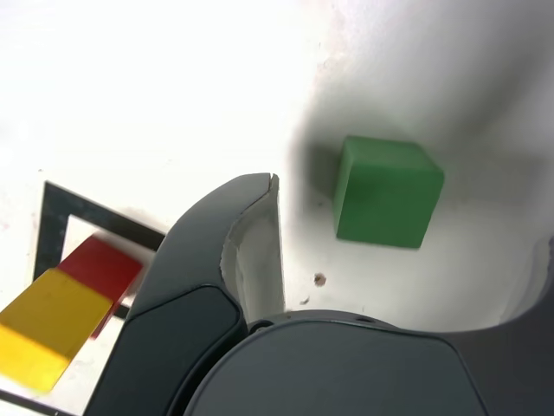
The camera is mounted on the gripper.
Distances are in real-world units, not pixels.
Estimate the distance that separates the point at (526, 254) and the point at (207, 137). approximately 0.197 m
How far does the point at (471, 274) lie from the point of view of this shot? approximately 0.208 m
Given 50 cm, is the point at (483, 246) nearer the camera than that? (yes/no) yes
